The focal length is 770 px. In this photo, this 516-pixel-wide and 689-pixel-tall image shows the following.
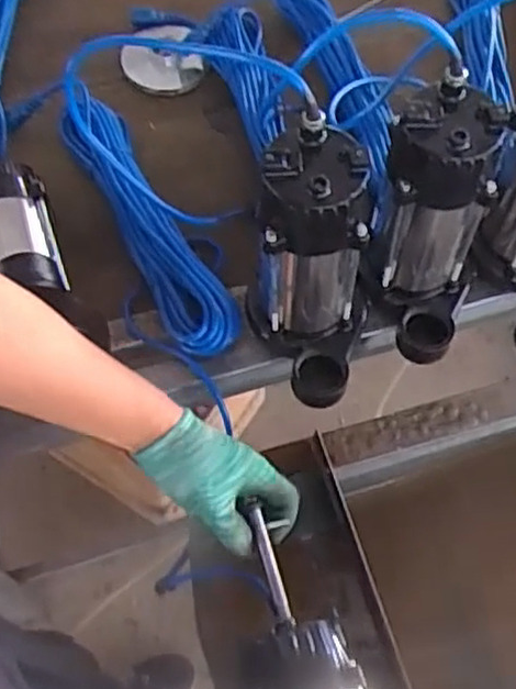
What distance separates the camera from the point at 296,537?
714 millimetres

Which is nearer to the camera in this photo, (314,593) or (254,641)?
(254,641)

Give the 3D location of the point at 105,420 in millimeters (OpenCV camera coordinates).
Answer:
(-116, 59, 588)

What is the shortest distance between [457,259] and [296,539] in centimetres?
32.2

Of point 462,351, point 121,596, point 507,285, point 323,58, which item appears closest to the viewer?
point 507,285

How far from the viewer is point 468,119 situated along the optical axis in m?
0.66

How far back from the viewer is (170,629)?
1.46 metres

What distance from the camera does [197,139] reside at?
3.265 ft

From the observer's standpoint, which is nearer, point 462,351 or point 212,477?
point 212,477

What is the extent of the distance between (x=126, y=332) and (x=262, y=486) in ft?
0.83

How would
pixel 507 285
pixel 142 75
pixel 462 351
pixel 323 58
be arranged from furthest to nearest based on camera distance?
pixel 462 351 > pixel 142 75 > pixel 323 58 > pixel 507 285

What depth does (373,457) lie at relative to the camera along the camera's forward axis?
2.501 ft

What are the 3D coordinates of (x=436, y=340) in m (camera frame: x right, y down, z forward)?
(0.182, -0.004, 0.776)

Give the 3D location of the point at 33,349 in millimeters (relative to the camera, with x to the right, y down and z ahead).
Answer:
(-159, 5, 549)

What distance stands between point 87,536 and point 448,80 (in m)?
1.11

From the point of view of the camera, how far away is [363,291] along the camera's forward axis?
81.8 centimetres

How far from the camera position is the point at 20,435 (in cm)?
79.4

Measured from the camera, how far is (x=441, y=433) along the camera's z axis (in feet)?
2.52

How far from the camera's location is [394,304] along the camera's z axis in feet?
2.65

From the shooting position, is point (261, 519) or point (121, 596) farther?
point (121, 596)

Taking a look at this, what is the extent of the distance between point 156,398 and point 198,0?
74.9 centimetres

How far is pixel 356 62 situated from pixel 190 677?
1.04 metres

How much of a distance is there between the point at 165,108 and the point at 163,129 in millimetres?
27
